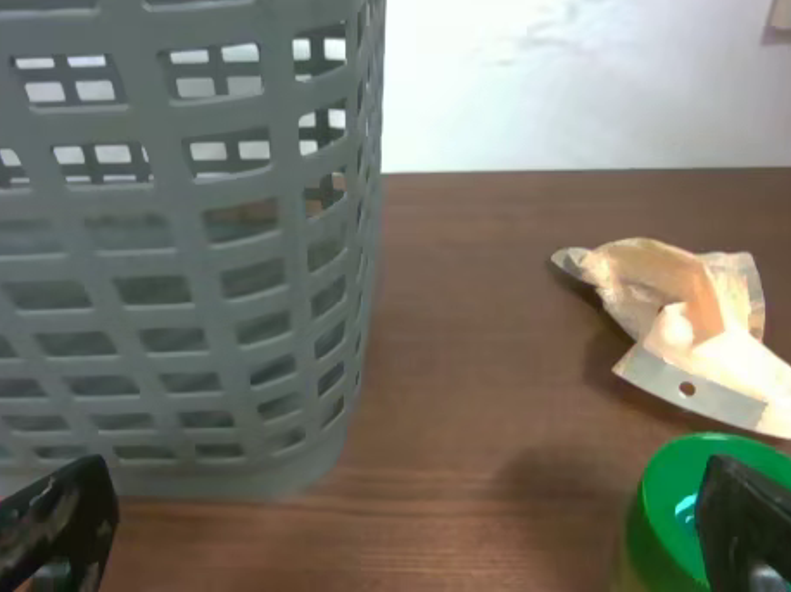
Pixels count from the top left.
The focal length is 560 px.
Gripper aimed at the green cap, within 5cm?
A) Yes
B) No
B)
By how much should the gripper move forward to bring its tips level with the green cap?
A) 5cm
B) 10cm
A)
